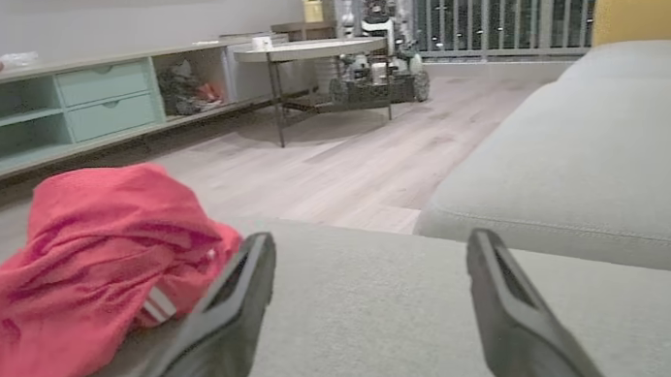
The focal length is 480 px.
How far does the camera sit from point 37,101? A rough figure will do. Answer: 211 centimetres.
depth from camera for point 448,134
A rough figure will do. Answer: 236 centimetres.
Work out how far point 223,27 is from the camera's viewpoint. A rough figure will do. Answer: 312 centimetres.
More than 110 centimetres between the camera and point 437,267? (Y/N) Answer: N.
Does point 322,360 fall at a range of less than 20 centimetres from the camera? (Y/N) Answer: N.
